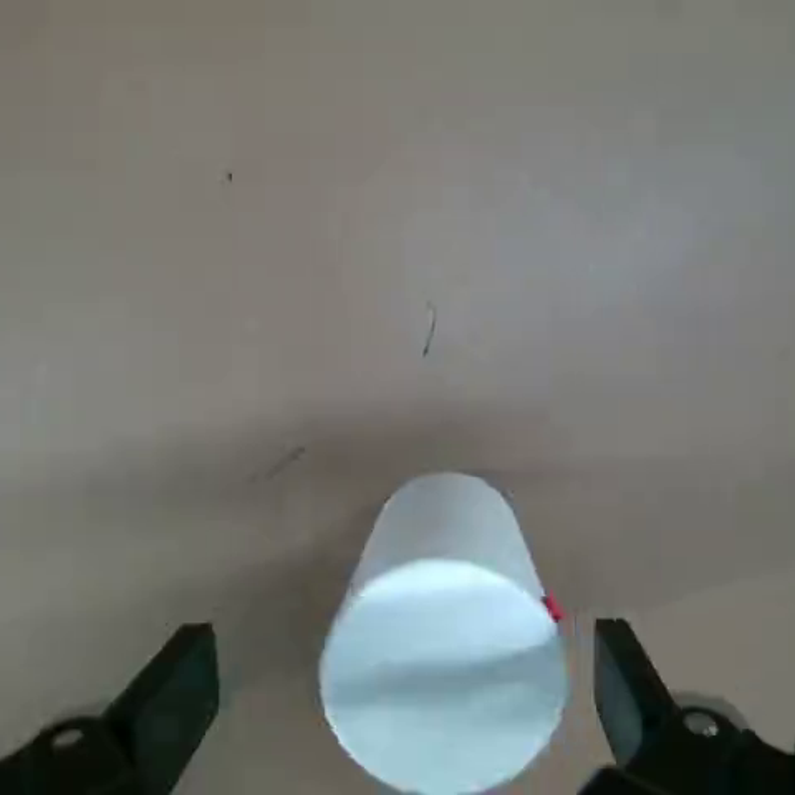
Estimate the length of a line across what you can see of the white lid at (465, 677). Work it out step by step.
Physical size: about 5.6 cm
Edges: (320, 677), (565, 677)
Apparent size = 565 - 320 = 245 px
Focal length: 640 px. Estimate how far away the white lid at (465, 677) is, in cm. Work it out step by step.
Depth = focal length * physical size / apparent size = 640 * 5.6 / 245 = 14.6 cm
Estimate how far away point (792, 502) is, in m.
0.26
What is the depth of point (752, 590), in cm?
25.9
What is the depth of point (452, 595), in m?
0.14
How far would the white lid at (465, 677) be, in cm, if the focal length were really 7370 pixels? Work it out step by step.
Depth = focal length * physical size / apparent size = 7370 * 5.6 / 245 = 168.5 cm
